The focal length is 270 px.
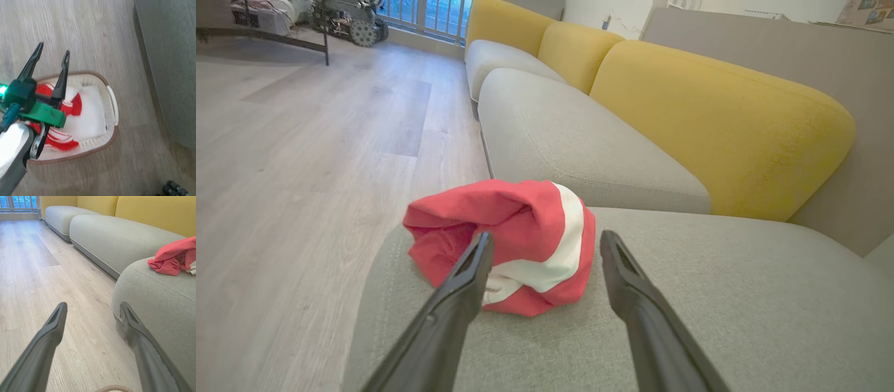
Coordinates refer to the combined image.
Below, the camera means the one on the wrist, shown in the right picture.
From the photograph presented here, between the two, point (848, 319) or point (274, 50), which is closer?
point (848, 319)

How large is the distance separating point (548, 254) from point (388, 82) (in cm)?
204.8

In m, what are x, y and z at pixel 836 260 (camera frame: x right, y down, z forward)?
(0.612, 0.133, 0.554)

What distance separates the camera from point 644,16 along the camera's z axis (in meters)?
1.669

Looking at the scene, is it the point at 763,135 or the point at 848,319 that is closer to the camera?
the point at 848,319

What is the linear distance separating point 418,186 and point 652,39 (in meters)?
1.498

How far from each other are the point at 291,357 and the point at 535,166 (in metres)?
0.572

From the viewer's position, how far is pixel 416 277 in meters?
0.273

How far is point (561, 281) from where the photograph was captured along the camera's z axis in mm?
226

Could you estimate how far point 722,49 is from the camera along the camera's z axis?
114.0cm

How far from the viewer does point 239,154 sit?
83.7cm

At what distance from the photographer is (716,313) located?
1.024ft

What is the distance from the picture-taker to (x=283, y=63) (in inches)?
61.72

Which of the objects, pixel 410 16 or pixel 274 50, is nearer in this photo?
pixel 274 50

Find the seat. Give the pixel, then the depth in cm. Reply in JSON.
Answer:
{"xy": [741, 305], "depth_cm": 33.8}

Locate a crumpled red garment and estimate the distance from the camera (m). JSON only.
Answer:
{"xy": [523, 217], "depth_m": 0.215}

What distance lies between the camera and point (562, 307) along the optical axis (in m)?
0.265

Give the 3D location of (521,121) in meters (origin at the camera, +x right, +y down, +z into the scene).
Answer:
(-0.067, -0.225, 0.818)

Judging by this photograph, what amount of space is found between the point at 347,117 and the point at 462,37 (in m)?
2.512
